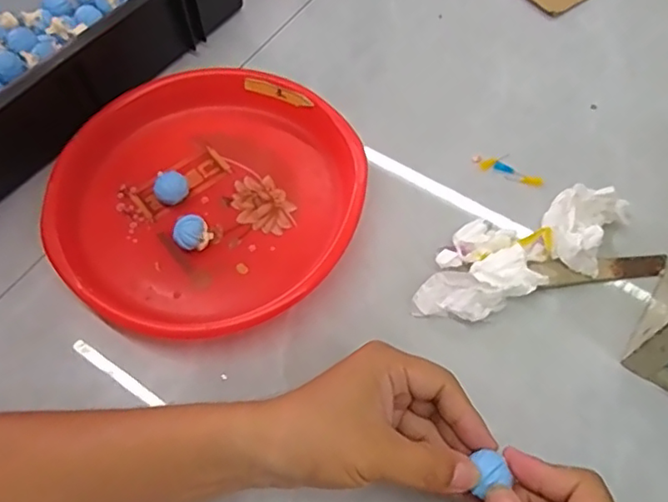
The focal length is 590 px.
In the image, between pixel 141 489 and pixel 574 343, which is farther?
pixel 574 343

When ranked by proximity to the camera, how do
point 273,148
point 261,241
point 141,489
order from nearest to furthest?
point 141,489, point 261,241, point 273,148

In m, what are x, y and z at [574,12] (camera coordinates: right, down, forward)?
(0.246, -0.245, 0.603)

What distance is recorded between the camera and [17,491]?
1.083ft

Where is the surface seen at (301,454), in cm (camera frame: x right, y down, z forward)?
(-1.8, 11.1, 32.1)

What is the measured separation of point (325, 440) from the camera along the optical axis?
319 mm

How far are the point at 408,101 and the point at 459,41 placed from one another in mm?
98

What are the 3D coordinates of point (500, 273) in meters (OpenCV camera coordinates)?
(0.123, 0.017, 0.435)

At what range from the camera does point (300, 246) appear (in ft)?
1.557

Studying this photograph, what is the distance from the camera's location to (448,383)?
13.62 inches

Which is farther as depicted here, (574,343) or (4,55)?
(4,55)

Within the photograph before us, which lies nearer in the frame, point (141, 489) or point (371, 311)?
point (141, 489)

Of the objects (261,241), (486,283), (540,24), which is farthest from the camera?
(540,24)

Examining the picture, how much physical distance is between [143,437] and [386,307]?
20.0cm

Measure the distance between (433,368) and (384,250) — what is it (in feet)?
0.473

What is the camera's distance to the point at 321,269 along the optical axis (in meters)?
0.434

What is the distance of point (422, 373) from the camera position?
0.344 m

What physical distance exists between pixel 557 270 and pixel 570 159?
11.7 centimetres

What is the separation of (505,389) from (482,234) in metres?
0.120

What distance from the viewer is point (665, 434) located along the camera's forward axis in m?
0.402

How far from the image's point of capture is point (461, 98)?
1.813 feet

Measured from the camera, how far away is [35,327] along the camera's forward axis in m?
0.456

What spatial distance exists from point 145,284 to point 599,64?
18.37 inches
